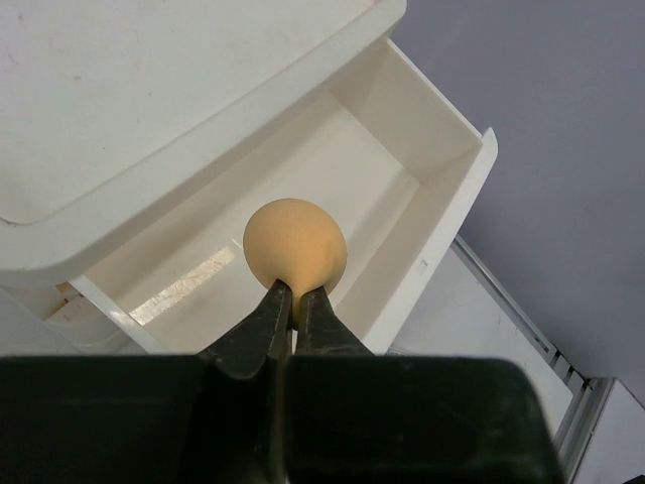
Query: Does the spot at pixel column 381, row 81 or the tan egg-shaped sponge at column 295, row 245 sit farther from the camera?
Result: The spot at pixel column 381, row 81
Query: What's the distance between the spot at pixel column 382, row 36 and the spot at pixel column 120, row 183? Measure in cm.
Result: Approximately 18.1 cm
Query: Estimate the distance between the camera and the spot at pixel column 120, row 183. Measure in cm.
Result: Approximately 14.2 cm
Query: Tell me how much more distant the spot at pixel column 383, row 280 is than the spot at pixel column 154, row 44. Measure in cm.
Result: Approximately 5.3 cm
